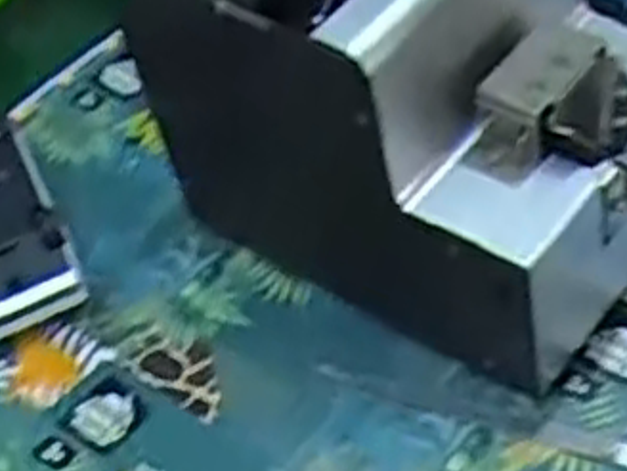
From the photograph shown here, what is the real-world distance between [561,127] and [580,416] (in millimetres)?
110

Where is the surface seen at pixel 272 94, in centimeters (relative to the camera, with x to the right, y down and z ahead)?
(-1.4, -4.9, 44.9)

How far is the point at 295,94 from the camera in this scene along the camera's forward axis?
0.436 meters

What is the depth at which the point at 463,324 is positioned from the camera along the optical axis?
0.465 metres

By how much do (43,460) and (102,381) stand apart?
0.128 ft

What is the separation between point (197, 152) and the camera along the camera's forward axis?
20.26 inches

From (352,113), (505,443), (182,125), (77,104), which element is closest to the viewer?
(352,113)

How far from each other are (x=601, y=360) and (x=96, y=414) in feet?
0.655

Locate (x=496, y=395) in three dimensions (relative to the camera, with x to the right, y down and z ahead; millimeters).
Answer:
(69, 61, 476)

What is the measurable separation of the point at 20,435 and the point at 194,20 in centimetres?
18.0

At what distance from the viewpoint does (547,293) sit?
50.8cm

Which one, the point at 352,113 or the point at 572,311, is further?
the point at 572,311

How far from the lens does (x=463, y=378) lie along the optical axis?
48.3cm

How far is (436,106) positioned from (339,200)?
50mm

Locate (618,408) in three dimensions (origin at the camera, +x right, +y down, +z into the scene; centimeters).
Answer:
(11.3, 6.4, 46.2)

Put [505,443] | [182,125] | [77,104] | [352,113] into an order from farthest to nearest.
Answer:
[77,104] → [182,125] → [505,443] → [352,113]

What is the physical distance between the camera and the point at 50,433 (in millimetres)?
505

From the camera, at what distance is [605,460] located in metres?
0.448

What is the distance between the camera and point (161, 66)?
1.593 feet

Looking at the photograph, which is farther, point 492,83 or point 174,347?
point 174,347

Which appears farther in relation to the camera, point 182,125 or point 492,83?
point 182,125

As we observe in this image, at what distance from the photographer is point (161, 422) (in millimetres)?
500

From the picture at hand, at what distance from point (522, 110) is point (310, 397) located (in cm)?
14.2
